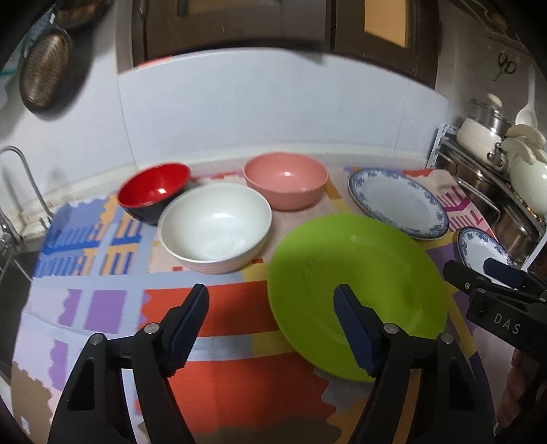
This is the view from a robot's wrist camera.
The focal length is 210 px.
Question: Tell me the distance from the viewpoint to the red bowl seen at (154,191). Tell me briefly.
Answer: Estimated at 31 cm.

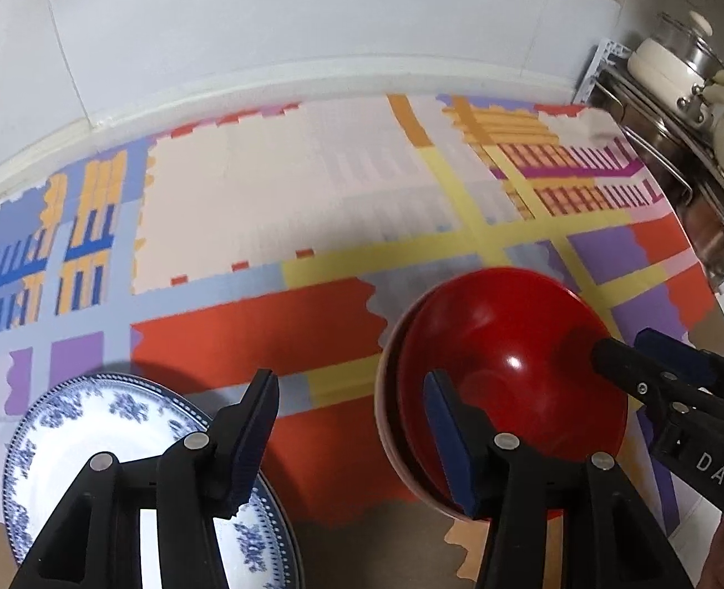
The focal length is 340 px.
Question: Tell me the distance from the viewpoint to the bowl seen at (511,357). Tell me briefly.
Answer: Estimated at 18 cm.

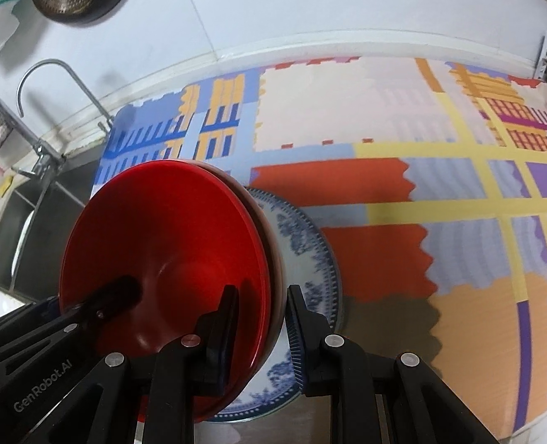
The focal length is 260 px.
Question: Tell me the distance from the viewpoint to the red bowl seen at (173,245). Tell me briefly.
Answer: Estimated at 15 cm.

